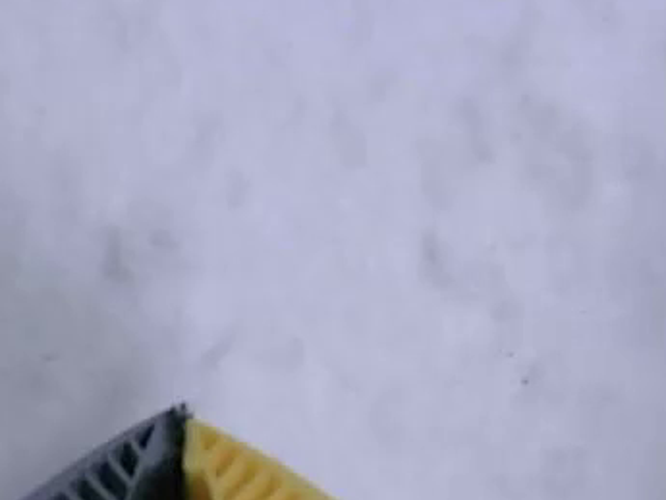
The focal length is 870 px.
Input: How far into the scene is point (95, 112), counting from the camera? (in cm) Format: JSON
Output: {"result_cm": 13.9}
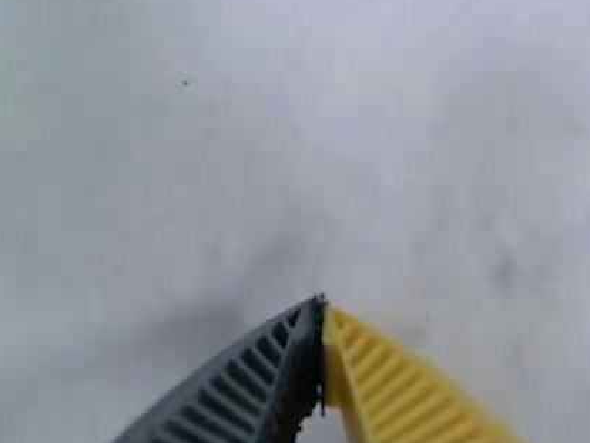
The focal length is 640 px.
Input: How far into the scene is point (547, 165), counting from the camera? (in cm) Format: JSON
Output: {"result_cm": 13.5}
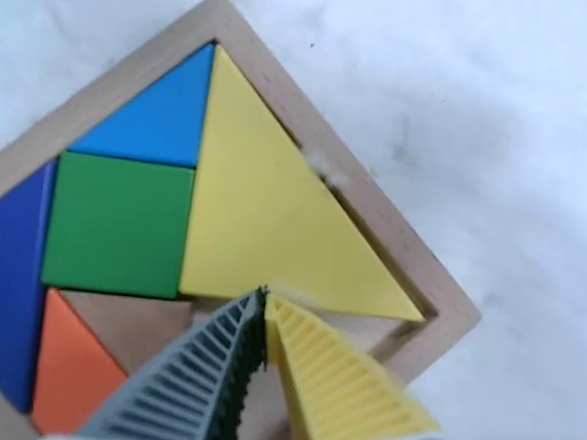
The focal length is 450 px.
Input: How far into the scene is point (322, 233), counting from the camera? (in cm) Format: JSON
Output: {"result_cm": 12.7}
